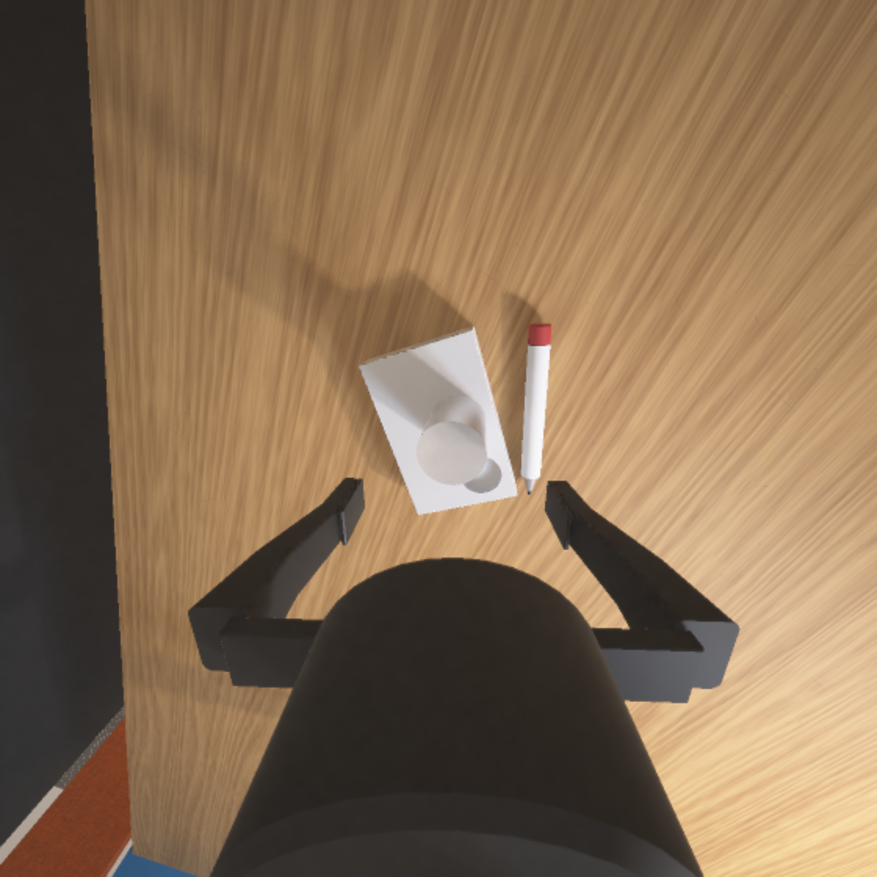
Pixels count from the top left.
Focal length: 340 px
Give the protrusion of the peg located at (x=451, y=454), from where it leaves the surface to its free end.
4.8 cm
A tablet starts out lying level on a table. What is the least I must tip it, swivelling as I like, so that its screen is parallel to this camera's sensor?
24 deg
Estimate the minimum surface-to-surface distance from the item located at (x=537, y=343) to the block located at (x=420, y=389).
0.6 cm
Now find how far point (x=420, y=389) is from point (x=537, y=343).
7.9 cm
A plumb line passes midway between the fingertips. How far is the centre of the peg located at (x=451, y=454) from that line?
1.3 cm
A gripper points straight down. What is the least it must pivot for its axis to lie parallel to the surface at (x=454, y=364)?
90 deg
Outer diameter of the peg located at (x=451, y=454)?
3.8 cm
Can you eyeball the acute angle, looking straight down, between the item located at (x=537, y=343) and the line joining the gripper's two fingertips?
88 deg
